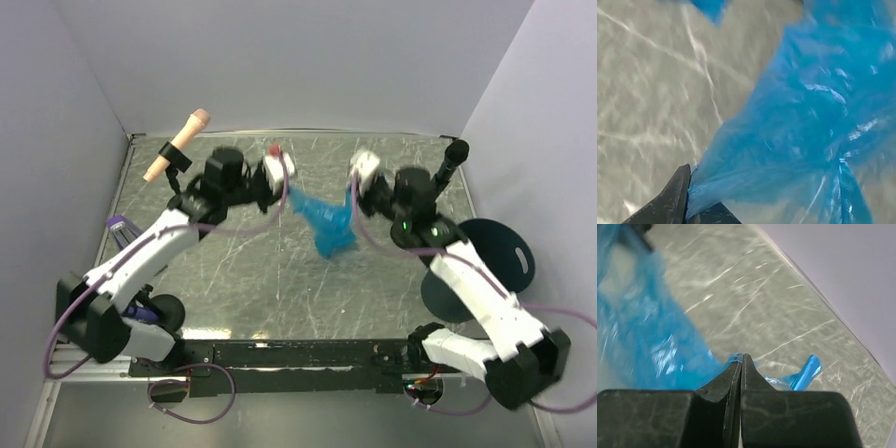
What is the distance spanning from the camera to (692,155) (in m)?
0.421

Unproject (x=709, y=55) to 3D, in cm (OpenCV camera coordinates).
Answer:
(-5.1, -7.7, 47.4)

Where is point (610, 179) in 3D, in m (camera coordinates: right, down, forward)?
(-0.173, 0.086, 0.423)

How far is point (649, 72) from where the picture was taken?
478mm

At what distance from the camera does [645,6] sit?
524 mm

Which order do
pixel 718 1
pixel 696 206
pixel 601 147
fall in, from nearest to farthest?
pixel 696 206 → pixel 601 147 → pixel 718 1

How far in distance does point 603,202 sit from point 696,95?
0.180m

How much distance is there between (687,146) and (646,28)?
0.653 feet

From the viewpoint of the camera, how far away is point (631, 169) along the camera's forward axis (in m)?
0.424

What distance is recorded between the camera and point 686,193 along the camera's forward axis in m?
0.108

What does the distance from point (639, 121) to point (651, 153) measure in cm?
5.0

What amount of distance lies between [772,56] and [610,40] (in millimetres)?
244

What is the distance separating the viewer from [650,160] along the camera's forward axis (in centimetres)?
42.6

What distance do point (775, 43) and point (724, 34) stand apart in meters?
0.073

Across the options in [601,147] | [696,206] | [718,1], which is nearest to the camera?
[696,206]

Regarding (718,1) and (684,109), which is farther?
(718,1)

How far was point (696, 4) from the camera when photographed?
0.510 m

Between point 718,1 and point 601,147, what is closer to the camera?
point 601,147

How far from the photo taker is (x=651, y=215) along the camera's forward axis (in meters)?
0.088

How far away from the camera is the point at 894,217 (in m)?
0.366

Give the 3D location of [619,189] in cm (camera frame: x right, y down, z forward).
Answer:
(-15.9, 9.8, 41.5)

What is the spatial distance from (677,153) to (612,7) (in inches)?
10.72

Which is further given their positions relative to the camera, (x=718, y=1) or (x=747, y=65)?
(x=718, y=1)
